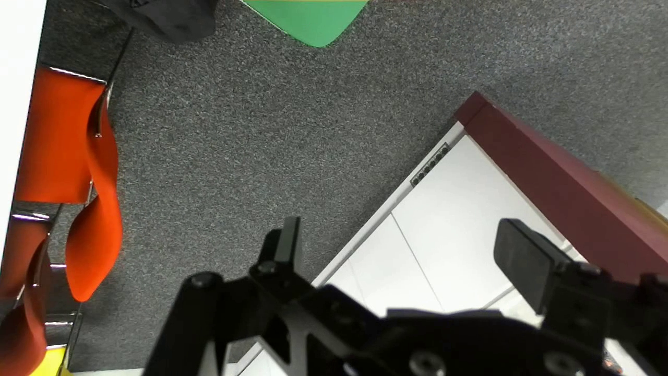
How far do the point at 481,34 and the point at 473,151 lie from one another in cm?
52.8

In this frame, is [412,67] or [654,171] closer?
[412,67]

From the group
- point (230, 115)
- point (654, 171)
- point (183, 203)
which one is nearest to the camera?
point (230, 115)

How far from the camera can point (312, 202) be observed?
2.045 metres

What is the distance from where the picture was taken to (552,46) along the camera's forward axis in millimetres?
1745

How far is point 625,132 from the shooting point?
246.8 centimetres

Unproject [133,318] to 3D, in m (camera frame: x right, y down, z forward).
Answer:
(-1.277, 0.857, 2.340)

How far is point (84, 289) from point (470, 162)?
1597 millimetres

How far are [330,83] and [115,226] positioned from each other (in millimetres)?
1046

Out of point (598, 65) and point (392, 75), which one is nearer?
point (392, 75)

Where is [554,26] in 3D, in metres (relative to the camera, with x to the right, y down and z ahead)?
(1.052, -0.749, 1.665)

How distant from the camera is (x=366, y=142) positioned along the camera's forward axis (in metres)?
1.834

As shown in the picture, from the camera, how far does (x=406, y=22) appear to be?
4.718ft

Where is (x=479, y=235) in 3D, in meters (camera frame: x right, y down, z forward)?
(0.680, 0.216, 1.612)

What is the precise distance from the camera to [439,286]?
5.642 feet

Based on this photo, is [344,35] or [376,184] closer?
[344,35]

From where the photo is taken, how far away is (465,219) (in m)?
1.686

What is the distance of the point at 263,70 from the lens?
55.37 inches

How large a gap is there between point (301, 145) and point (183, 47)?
670 mm

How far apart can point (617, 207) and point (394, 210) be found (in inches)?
40.02

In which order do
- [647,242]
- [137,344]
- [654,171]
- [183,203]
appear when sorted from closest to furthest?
[647,242] → [183,203] → [137,344] → [654,171]

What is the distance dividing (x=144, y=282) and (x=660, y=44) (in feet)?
10.501

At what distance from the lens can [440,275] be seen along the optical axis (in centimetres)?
172.9
